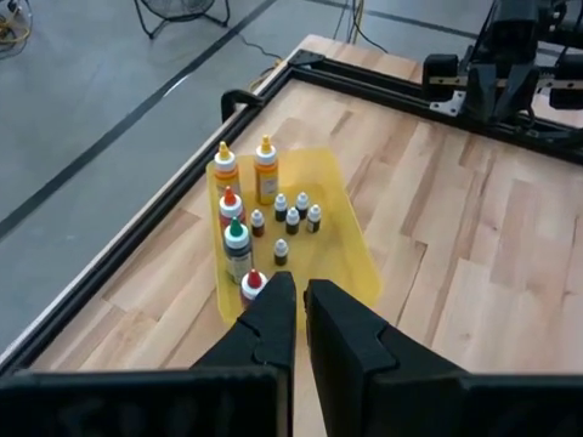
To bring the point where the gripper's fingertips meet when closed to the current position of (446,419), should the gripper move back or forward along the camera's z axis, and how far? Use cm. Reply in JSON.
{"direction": "back", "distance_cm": 6.9}

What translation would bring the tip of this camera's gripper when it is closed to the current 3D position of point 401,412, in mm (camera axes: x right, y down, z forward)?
(10, 4, -60)

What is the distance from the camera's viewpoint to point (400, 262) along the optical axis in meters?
0.550

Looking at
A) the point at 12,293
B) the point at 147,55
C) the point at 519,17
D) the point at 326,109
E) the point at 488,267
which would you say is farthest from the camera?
the point at 147,55

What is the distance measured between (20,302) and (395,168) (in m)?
1.442

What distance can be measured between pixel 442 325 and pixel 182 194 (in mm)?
412

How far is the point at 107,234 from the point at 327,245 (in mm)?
1314

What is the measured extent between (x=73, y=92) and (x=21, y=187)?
0.749m

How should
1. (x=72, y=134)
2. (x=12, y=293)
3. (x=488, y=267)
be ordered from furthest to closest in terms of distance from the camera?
1. (x=72, y=134)
2. (x=12, y=293)
3. (x=488, y=267)

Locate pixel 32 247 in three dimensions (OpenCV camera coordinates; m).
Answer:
(-1.068, 0.117, 1.546)

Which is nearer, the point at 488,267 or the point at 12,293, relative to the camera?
the point at 488,267

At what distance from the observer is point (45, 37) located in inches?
101.38

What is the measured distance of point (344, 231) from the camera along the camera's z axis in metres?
0.558

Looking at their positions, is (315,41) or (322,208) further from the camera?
(315,41)

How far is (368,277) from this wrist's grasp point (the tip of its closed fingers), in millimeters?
383

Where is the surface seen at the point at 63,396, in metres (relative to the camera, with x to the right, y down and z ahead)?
(-0.020, 0.016, 0.033)

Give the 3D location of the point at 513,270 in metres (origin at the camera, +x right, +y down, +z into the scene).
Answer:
(0.300, 0.070, 0.549)

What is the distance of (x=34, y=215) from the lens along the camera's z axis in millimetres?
1647

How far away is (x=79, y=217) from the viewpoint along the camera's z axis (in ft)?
5.400

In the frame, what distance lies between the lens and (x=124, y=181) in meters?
1.786

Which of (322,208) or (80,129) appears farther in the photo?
(80,129)

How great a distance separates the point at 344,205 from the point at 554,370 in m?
0.312

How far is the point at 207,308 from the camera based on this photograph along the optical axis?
49.6 cm

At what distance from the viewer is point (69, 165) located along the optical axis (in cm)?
184.5

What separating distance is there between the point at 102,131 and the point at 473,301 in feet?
6.583

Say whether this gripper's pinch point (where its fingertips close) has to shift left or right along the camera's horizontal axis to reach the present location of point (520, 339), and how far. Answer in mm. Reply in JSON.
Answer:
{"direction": "right", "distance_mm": 273}

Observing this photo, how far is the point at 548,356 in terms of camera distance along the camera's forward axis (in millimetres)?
476
